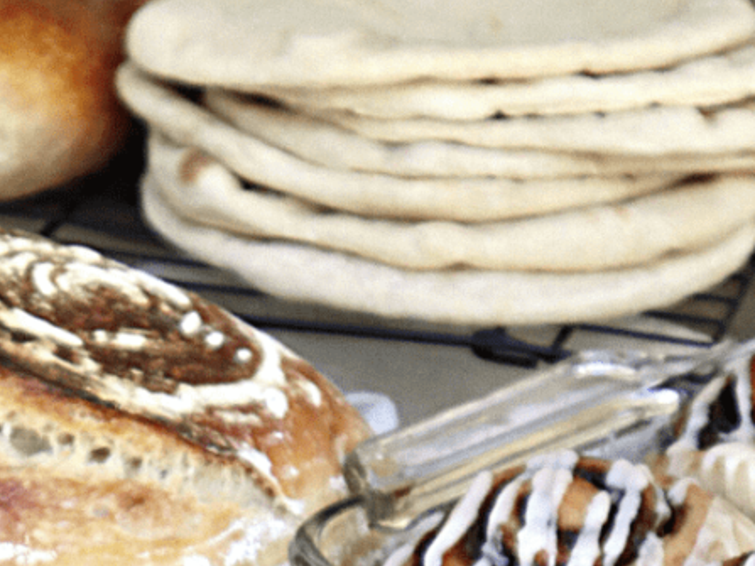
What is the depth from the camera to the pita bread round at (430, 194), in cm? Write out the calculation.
Edges: (117, 75), (662, 187)
Actual size parallel to the image plane ≈ 15.5 cm
Apparent size = √((662 - 117)² + (187 - 75)²) = 556 px
Focal length ≈ 5020 px
Depth = focal length · actual size / apparent size = 5020 · 15.5 / 556 = 139.9 cm
